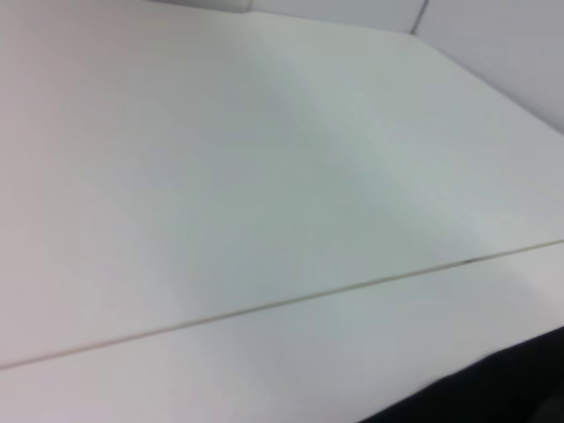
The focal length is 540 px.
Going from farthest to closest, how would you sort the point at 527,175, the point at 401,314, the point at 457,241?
the point at 527,175
the point at 457,241
the point at 401,314

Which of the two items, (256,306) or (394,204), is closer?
(256,306)

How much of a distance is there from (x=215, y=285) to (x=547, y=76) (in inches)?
29.88

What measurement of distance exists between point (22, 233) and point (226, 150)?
21.0cm

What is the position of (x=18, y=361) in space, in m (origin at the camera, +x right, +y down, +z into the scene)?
(-0.136, 0.078, 0.286)

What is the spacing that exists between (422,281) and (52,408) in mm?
292

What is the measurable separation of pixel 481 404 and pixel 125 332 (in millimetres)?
230

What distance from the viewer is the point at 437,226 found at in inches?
20.41

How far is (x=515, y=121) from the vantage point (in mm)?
825

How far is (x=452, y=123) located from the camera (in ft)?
2.432

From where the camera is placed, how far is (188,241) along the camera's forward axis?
0.396 meters

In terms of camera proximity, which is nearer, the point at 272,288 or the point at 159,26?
the point at 272,288

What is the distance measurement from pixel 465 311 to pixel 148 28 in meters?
0.516

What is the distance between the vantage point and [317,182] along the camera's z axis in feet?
1.693

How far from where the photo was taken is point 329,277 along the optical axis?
41.2 centimetres

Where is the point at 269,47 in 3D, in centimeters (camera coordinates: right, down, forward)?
(-1.0, -23.9, 77.0)

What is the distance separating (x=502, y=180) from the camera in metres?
0.646

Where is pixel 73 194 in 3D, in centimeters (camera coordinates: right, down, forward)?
(-15.0, -1.5, 40.0)

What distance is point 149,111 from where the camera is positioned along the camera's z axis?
52.8 centimetres

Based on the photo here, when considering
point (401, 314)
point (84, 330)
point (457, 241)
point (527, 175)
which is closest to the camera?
point (84, 330)

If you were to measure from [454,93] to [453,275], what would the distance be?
0.470 m

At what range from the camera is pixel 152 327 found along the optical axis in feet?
1.073

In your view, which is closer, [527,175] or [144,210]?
[144,210]
